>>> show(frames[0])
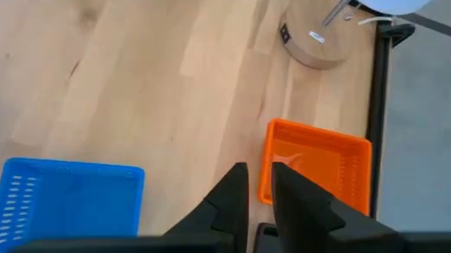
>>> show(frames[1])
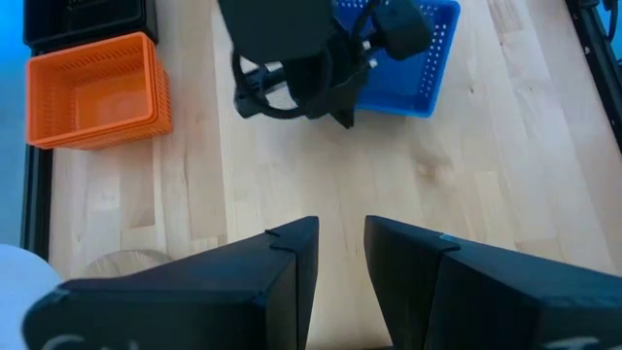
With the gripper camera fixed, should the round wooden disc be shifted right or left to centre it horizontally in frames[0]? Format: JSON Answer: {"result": "left"}
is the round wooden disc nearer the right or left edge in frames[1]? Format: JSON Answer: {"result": "left"}
